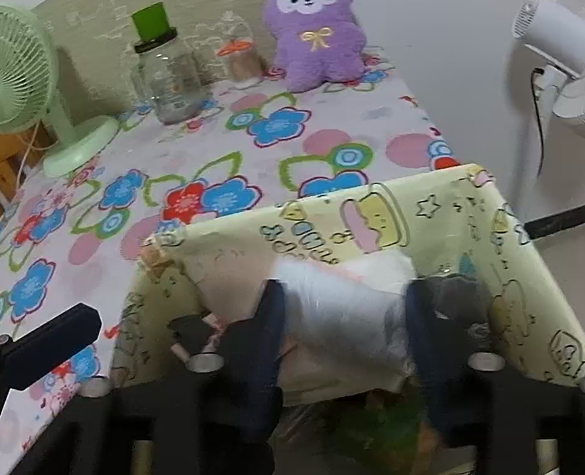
Weighing the spot at (x=462, y=204) against the spot at (x=255, y=369) for camera distance, the nearer is the spot at (x=255, y=369).
The depth at the spot at (x=379, y=122) is 0.413 meters.
The real-world distance between the spot at (x=349, y=418) and the spot at (x=463, y=473) is approximately 0.080 meters.
